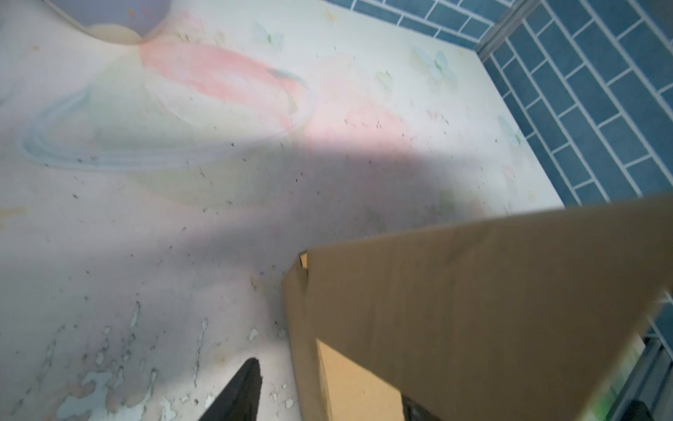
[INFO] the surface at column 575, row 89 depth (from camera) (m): 0.533
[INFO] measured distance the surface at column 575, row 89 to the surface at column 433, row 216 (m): 0.536
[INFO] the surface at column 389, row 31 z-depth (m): 0.473
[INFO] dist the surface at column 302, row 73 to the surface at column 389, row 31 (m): 0.274
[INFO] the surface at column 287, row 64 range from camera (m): 0.321
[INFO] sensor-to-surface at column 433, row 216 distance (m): 0.332
